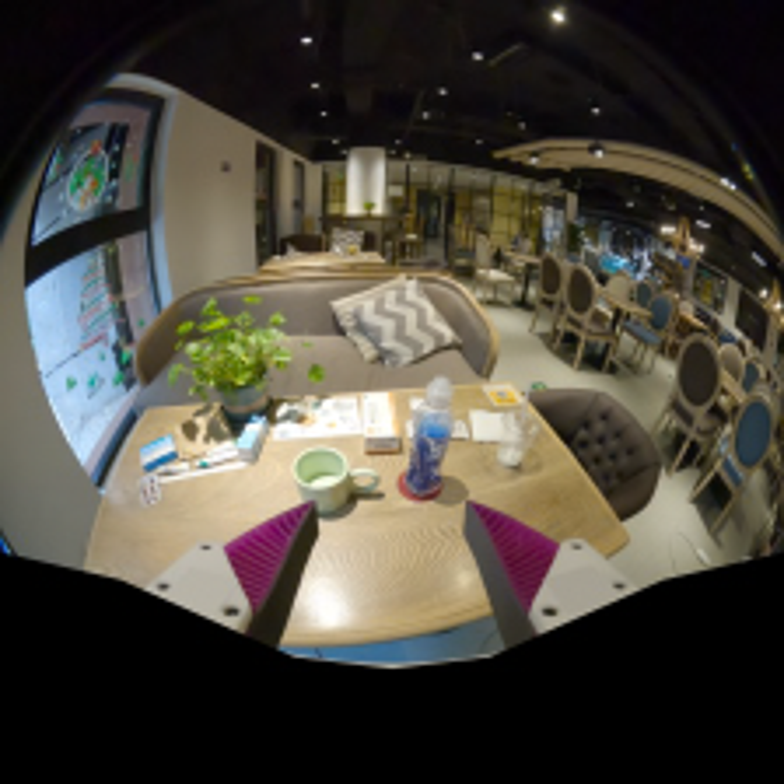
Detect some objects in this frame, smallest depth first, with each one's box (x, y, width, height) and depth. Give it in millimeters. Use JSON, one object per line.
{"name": "blue plastic bottle", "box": [402, 378, 50, 119], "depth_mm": 459}
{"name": "blue and white box", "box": [140, 434, 38, 38], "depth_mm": 557}
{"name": "light green mug", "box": [294, 448, 88, 66], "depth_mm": 585}
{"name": "blue and white box", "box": [234, 416, 36, 46], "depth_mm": 606}
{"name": "green potted plant", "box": [168, 298, 126, 126], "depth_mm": 608}
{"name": "dark tufted armchair", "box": [528, 388, 134, 130], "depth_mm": 875}
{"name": "zigzag patterned pillow", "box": [354, 280, 108, 88], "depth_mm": 1458}
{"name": "brown sofa", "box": [133, 270, 364, 143], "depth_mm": 1582}
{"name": "brown sofa", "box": [280, 234, 46, 22], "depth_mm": 3605}
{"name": "zigzag patterned pillow", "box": [332, 228, 32, 28], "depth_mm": 3610}
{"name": "green potted plant", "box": [567, 220, 17, 36], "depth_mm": 4952}

